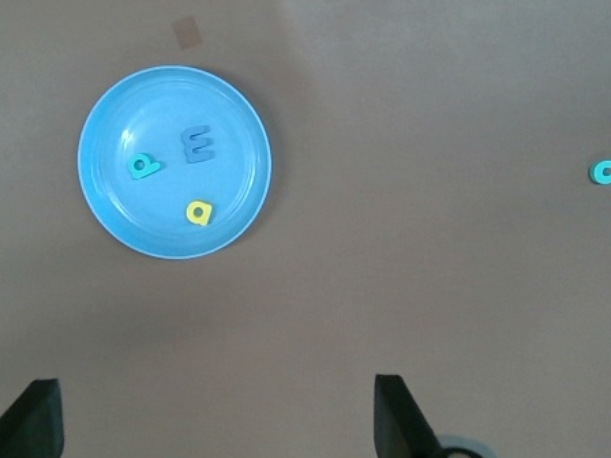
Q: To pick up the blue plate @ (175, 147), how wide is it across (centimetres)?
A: 19.7 cm.
